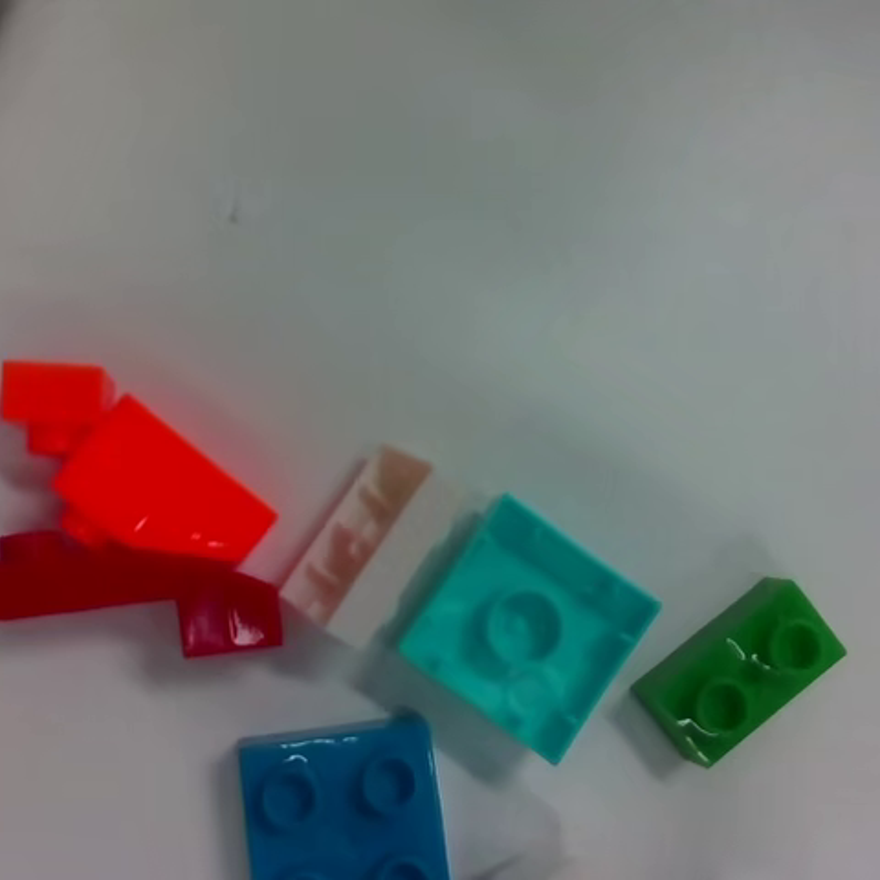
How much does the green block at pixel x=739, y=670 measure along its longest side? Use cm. 3.3 centimeters
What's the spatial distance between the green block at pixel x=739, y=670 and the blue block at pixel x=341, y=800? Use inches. 2.7 inches
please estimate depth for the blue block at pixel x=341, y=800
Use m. 0.178 meters
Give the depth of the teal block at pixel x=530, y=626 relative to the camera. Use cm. 18.4 centimeters
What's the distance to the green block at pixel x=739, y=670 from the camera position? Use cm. 18.6 centimeters
